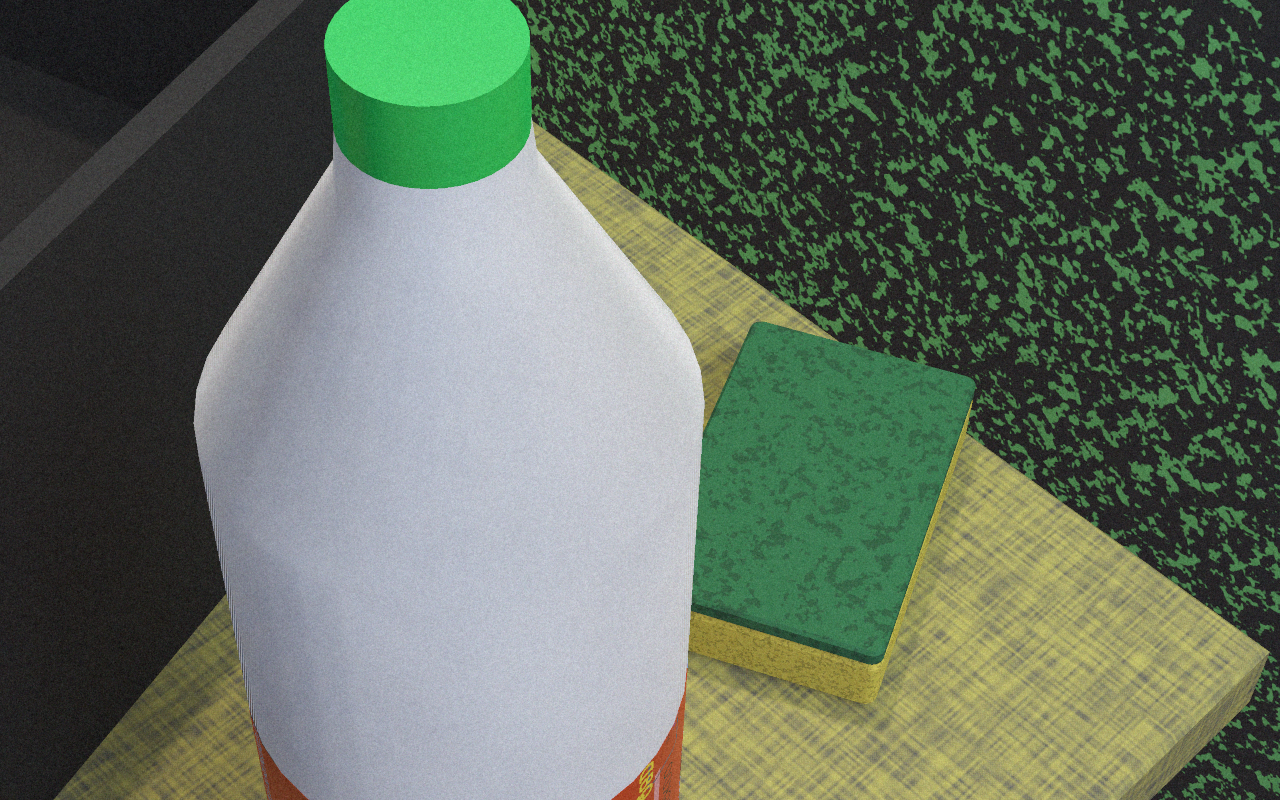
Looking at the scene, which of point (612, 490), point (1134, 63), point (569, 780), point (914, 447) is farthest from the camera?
point (1134, 63)

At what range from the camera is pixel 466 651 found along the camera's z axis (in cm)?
35.8

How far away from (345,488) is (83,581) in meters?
0.238

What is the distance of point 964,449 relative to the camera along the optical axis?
67.7cm

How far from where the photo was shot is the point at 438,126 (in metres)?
0.311

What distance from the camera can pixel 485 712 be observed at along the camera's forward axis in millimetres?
372

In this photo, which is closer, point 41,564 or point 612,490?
point 612,490

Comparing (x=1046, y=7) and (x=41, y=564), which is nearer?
(x=41, y=564)

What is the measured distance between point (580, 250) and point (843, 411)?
12.46 inches

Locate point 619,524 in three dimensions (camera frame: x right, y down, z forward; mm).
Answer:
(-3, 20, 355)

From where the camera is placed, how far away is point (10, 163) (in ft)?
2.462

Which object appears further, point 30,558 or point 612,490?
point 30,558

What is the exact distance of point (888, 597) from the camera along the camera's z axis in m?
0.606

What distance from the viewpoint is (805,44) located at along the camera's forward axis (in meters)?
0.850

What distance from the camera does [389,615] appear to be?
1.153 feet

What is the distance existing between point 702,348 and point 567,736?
1.076ft

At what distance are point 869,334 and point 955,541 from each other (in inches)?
10.88

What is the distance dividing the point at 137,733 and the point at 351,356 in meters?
0.299

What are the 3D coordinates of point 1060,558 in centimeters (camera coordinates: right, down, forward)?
(12.6, 4.7, 65.0)

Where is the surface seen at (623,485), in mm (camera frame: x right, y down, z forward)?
(-3, 14, 354)

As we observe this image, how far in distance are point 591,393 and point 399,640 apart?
0.052 meters

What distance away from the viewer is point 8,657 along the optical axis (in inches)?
21.23

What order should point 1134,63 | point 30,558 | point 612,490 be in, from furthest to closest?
1. point 1134,63
2. point 30,558
3. point 612,490
